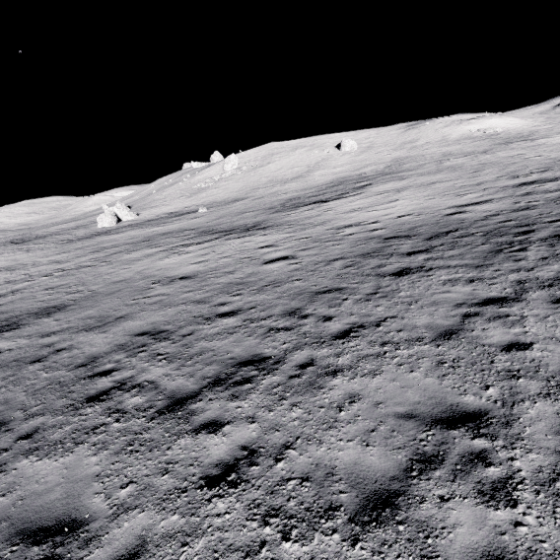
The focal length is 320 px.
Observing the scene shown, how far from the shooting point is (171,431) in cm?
557

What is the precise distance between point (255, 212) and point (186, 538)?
29397 mm

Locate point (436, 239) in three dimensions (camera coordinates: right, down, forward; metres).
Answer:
(6.49, -1.71, 13.27)

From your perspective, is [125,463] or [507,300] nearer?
[125,463]

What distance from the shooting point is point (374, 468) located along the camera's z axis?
4202 mm

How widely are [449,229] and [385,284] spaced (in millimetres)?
6622

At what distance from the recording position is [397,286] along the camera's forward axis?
9551mm

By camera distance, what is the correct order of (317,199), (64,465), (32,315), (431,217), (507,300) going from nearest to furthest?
(64,465), (507,300), (32,315), (431,217), (317,199)

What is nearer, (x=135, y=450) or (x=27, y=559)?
(x=27, y=559)

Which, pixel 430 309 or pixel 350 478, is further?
pixel 430 309

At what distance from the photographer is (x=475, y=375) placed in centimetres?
548

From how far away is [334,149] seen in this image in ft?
204

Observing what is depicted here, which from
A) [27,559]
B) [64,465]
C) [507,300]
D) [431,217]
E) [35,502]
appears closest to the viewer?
[27,559]

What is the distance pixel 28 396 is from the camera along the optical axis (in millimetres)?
7599

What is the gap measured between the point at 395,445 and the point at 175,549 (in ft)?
10.2

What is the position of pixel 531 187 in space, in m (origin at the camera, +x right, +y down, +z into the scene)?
(14.89, -5.46, 18.97)

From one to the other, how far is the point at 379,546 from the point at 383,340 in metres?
4.12

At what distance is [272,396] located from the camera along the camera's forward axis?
234 inches

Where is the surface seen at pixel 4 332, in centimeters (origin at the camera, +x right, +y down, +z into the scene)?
(-1121, 214, 1262)

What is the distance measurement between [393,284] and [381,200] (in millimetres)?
16252

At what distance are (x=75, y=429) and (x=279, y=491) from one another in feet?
14.7

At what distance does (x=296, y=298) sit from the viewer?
33.5 ft

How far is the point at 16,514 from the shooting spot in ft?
14.9
